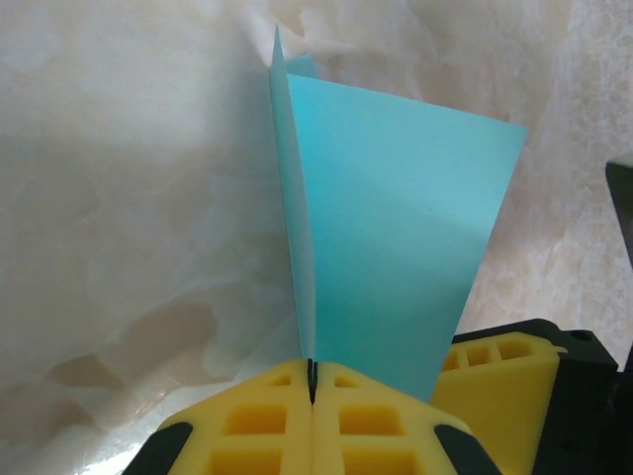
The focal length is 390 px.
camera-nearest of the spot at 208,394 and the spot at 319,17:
The spot at 208,394
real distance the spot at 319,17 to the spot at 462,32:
3.8 inches
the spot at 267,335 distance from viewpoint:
4.8 inches
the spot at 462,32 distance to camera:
7.5 inches
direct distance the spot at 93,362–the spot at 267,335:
1.9 inches
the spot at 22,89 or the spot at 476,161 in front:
The spot at 22,89
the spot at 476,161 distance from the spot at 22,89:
4.6 inches
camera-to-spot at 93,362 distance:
3.6 inches
